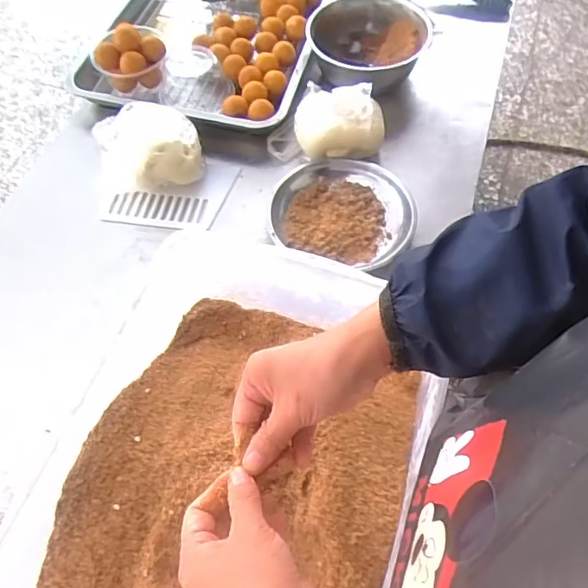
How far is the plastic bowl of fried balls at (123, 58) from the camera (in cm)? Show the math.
Opposite edges: (90, 56), (165, 56)
Actual size ~ 10.8 cm
Size in pixels = 165 - 90 = 75 px
Focal length ~ 520 px
Depth = focal length * actual size / size in pixels = 520 * 10.8 / 75 = 74.9 cm
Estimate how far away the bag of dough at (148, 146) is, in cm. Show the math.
Opposite edges: (94, 137), (199, 138)
Actual size ~ 14.0 cm
Size in pixels = sqrt((199 - 94)**2 + (138 - 137)**2) = 105 px
Depth = focal length * actual size / size in pixels = 520 * 14.0 / 105 = 69.3 cm
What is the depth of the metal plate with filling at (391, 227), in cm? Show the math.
Opposite edges: (268, 215), (417, 215)
Actual size ~ 18.9 cm
Size in pixels = 417 - 268 = 149 px
Depth = focal length * actual size / size in pixels = 520 * 18.9 / 149 = 66.0 cm
